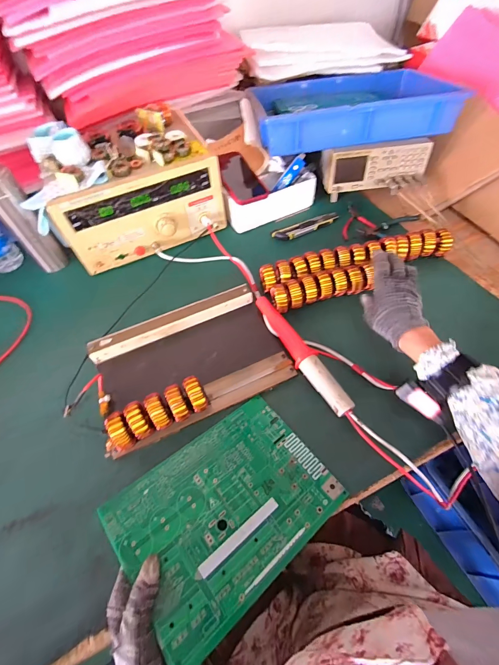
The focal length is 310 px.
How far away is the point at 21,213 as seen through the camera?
0.565 m

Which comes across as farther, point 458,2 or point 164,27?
point 458,2

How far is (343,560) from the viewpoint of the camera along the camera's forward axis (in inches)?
17.53

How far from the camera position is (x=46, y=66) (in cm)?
57.3

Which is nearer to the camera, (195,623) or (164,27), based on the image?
(195,623)

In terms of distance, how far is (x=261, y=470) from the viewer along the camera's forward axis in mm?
408

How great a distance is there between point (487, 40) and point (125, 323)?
1.071m

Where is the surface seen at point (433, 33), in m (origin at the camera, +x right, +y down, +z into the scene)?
(0.537, -0.870, 0.891)

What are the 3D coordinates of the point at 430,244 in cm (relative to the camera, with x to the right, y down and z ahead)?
(35.4, -17.3, 59.8)

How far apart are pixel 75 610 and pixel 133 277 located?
1.826 feet

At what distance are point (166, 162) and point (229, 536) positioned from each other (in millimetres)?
608

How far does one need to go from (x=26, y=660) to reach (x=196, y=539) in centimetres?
20.6

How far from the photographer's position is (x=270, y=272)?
56.2 centimetres

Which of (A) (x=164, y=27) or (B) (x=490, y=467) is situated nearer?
(B) (x=490, y=467)

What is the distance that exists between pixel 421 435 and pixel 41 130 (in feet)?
2.831

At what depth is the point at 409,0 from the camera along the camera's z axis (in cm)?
102.6

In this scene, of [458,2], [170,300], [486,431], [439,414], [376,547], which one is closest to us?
[486,431]

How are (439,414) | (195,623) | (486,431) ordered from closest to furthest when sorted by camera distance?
(195,623) < (486,431) < (439,414)

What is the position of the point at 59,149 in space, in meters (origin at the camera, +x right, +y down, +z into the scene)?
(-0.347, -0.335, 0.559)

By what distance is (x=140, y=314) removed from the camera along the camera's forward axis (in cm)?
57.5

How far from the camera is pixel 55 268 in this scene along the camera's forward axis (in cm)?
66.8

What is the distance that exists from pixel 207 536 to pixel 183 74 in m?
0.882

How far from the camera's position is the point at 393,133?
649 mm
